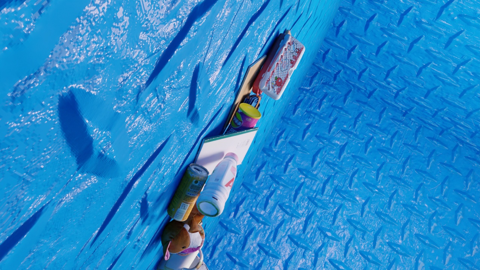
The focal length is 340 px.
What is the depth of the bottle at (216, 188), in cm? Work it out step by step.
Endpoints: (230, 152), (206, 216)
True size ≈ 17.6 cm
Size in the image = sqrt((230 - 206)^2 + (216 - 152)^2) = 68 px
Distance from the camera = focal length * true size / size in the image = 340 * 17.6 / 68 = 88.0 cm
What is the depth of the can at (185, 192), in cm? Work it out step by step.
Endpoints: (200, 165), (174, 219)
True size ≈ 15.4 cm
Size in the image = sqrt((200 - 174)^2 + (219 - 165)^2) = 60 px
Distance from the camera = focal length * true size / size in the image = 340 * 15.4 / 60 = 87.3 cm
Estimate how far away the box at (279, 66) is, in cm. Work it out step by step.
Endpoints: (289, 33), (256, 93)
True size ≈ 21.1 cm
Size in the image = sqrt((289 - 256)^2 + (93 - 33)^2) = 68 px
Distance from the camera = focal length * true size / size in the image = 340 * 21.1 / 68 = 105.5 cm
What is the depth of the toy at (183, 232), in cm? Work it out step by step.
Endpoints: (196, 204), (165, 260)
True size ≈ 18.6 cm
Size in the image = sqrt((196 - 165)^2 + (260 - 204)^2) = 64 px
Distance from the camera = focal length * true size / size in the image = 340 * 18.6 / 64 = 98.8 cm
